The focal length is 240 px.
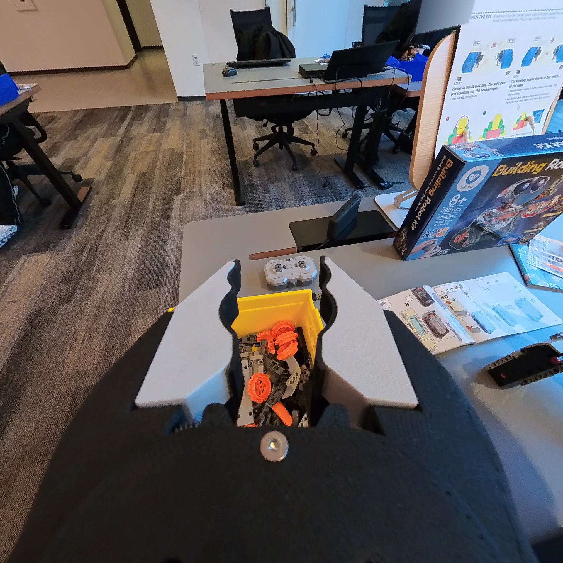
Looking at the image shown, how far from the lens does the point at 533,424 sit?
332mm

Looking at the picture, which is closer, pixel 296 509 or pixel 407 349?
pixel 296 509

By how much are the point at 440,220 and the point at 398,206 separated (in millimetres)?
221

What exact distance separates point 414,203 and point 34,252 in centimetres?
222.9

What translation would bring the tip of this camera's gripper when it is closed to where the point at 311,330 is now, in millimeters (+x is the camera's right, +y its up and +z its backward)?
(46, -88, -204)

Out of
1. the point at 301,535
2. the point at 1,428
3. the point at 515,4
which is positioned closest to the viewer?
the point at 301,535

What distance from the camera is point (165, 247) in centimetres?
160.5

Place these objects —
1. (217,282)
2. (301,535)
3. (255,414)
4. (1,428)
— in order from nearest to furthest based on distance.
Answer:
(301,535), (217,282), (255,414), (1,428)

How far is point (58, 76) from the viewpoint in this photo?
4.734 meters

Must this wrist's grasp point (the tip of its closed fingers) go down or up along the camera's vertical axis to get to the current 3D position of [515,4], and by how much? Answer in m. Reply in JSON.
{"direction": "up", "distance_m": 0.415}

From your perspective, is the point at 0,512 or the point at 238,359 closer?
the point at 238,359

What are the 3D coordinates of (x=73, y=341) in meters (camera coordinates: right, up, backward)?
(-1.045, -0.301, -1.185)

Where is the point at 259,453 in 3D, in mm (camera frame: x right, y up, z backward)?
(-5, -36, -49)

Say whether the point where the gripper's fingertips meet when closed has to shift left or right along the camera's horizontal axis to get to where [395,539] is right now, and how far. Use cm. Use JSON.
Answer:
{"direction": "right", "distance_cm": 1.9}

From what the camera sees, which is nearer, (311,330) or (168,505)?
(168,505)

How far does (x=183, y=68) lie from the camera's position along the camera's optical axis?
336.5 centimetres

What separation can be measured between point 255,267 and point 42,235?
205.6cm

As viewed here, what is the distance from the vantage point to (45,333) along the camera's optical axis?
3.971 feet

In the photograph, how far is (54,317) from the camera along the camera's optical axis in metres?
1.270

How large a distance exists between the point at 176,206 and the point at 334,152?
5.540 ft

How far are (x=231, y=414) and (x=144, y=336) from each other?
0.939ft

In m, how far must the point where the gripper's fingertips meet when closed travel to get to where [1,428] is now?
1.509

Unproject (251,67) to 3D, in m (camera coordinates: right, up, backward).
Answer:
(-0.205, 1.444, -1.594)

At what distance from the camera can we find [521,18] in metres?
0.378

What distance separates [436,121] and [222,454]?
56.9cm

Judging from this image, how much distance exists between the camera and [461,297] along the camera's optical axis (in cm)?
45.8

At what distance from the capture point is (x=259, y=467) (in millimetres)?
47
